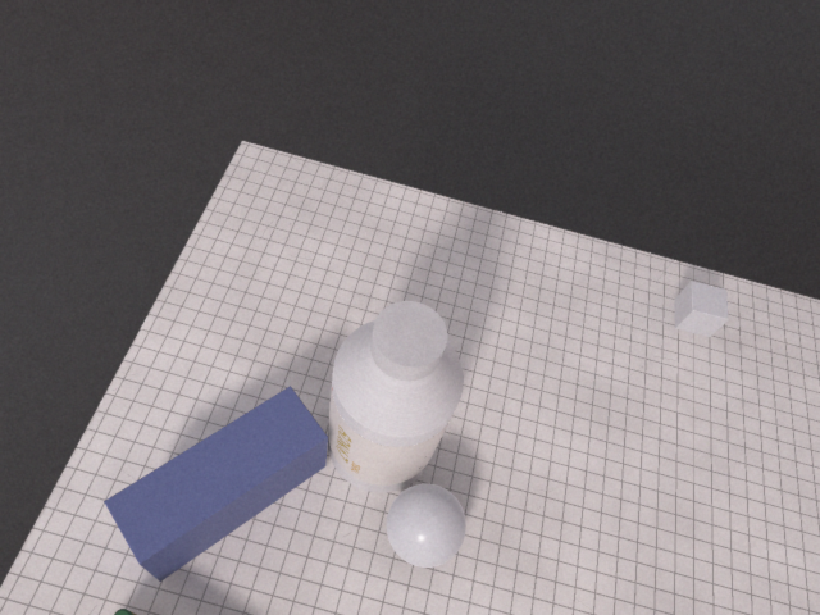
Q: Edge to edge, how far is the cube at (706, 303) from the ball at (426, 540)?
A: about 20.0 cm
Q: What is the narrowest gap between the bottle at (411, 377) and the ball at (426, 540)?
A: about 0.5 cm
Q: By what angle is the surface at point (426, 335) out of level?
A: about 0°
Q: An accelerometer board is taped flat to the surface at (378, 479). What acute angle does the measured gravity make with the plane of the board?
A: about 0°
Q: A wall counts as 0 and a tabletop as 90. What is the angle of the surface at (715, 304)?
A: about 90°
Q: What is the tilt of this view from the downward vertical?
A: about 32°
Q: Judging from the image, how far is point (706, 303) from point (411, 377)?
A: about 24.8 cm
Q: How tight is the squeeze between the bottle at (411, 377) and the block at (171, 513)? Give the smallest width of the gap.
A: about 0.4 cm
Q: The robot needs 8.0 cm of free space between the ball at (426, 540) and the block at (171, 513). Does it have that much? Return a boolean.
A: false
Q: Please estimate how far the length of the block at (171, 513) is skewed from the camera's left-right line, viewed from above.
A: about 38°
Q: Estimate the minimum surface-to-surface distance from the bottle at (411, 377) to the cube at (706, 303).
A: about 18.3 cm
